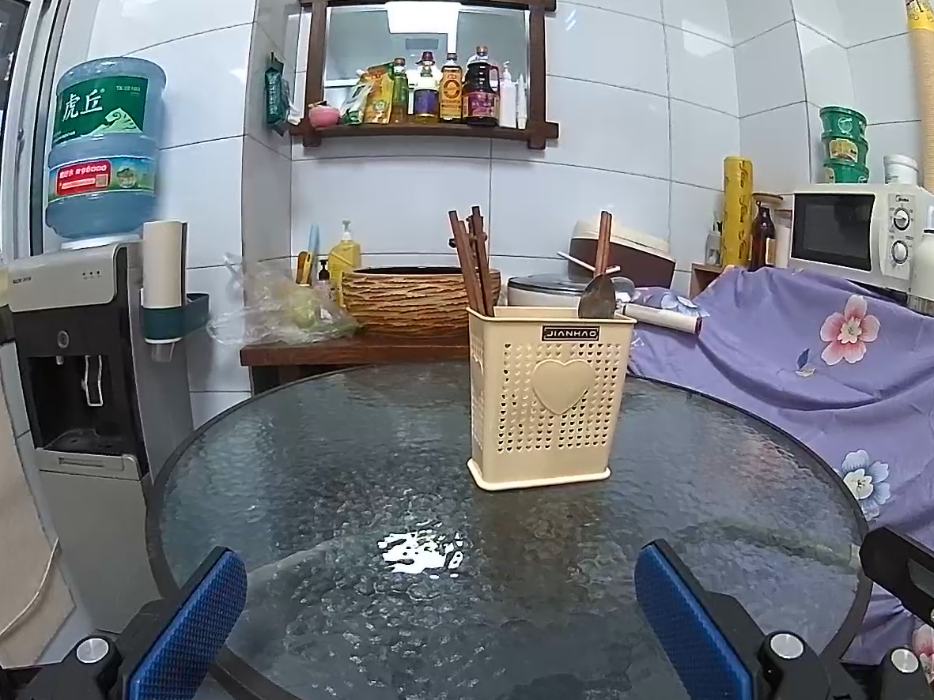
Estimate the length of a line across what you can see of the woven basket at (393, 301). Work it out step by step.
Physical size ≈ 14.8 cm
Opposite edges: (405, 267), (405, 335)
Apparent size = 335 - 267 = 68 px
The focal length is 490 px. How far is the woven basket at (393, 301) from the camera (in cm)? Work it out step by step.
Depth = focal length × physical size / apparent size = 490 × 14.8 / 68 = 106.6 cm
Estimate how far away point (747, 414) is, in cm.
64.5
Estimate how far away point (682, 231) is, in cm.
139.2
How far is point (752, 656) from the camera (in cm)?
6.5
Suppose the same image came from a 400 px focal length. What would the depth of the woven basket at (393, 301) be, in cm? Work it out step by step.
Depth = focal length × physical size / apparent size = 400 × 14.8 / 68 = 87.1 cm
